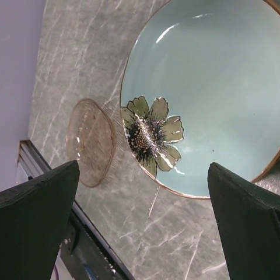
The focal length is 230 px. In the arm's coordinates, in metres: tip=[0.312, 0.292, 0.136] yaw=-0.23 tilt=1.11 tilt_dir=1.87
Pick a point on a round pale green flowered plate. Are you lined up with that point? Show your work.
Round pale green flowered plate: at (215, 93)
Where the gripper would land if it went straight down: (219, 158)
Error right in the image ≈ -0.002 m
Error up in the image ≈ 0.062 m
Image right, in the arm's axes = (cos(yaw), sin(yaw)) = (cos(-0.23), sin(-0.23)) = (0.974, -0.228)
Image up, in the arm's axes = (-sin(yaw), cos(yaw)) = (0.228, 0.974)
Move = error right × image right + error up × image up = -0.002 × (0.974, -0.228) + 0.062 × (0.228, 0.974) = (0.012, 0.061) m
Target = tip + move = (0.312, 0.292) + (0.012, 0.061) = (0.324, 0.353) m
Length of the move = √(0.012² + 0.061²) = 0.062 m
Lined up (within 0.02 m)? 0.062 ≥ 0.02, so no
